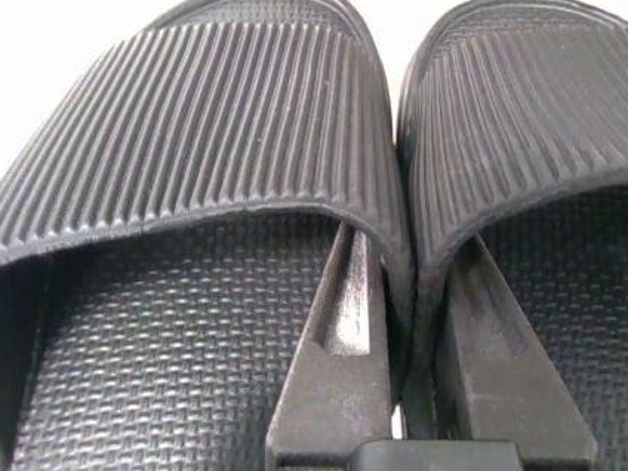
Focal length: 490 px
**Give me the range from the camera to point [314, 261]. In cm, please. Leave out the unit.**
12.0

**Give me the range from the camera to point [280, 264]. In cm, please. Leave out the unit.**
12.2

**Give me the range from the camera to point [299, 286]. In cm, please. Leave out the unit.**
11.6

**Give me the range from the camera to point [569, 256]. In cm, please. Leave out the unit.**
11.9

